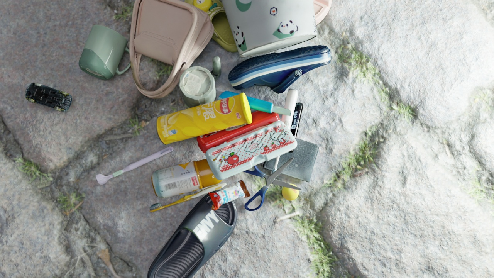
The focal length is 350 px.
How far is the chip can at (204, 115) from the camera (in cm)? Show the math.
Opposite edges: (156, 130), (250, 107)
Physical size across the line of sight ≈ 22.1 cm
Size in pixels = √((250 - 156)² + (130 - 107)²) = 97 px
Depth = focal length · physical size / size in pixels = 350 · 22.1 / 97 = 79.7 cm
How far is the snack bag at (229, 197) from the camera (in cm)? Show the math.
Opposite edges: (211, 207), (249, 192)
Physical size across the line of sight ≈ 9.3 cm
Size in pixels = √((249 - 211)² + (207 - 192)²) = 41 px
Depth = focal length · physical size / size in pixels = 350 · 9.3 / 41 = 79.4 cm
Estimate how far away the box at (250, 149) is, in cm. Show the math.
Opposite edges: (208, 164), (288, 127)
Physical size across the line of sight ≈ 20.3 cm
Size in pixels = √((288 - 208)² + (164 - 127)²) = 88 px
Depth = focal length · physical size / size in pixels = 350 · 20.3 / 88 = 80.7 cm
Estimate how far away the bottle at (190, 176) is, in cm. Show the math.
Opposite edges: (152, 186), (211, 171)
Physical size across the line of sight ≈ 14.2 cm
Size in pixels = √((211 - 152)² + (186 - 171)²) = 61 px
Depth = focal length · physical size / size in pixels = 350 · 14.2 / 61 = 81.5 cm
